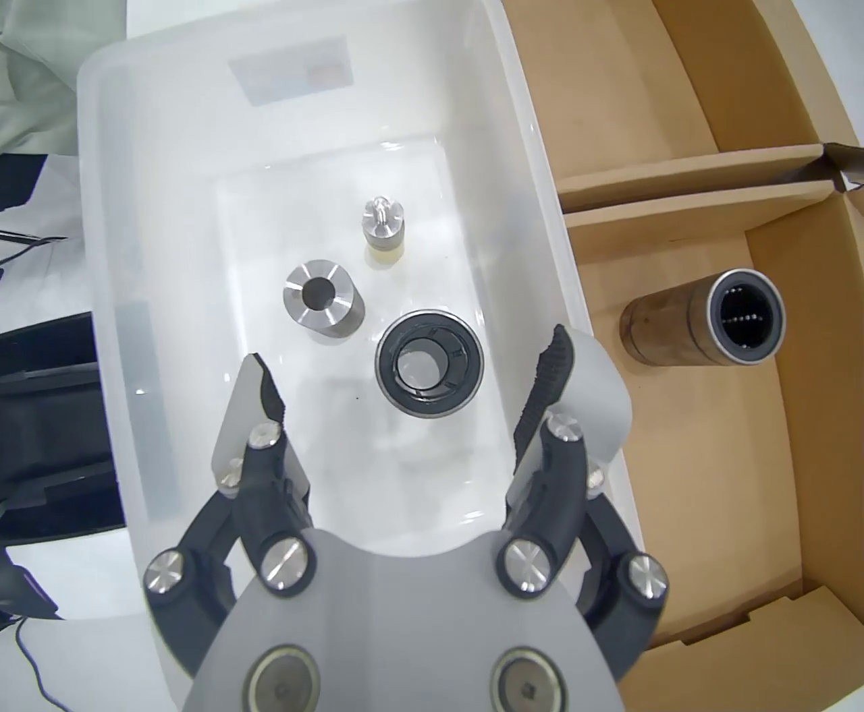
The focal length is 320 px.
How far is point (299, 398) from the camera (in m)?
0.217
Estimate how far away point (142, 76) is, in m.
0.141
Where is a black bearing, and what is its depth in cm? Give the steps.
Position in the image: (432, 404)
Edge pixels: (374, 364), (483, 364)
Span in pixels = 483 - 374 = 109 px
Actual span ≈ 5.0 cm
Distance from the camera = focal length * actual span / span in pixels = 320 * 5.0 / 109 = 14.7 cm
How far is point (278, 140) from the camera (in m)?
0.209
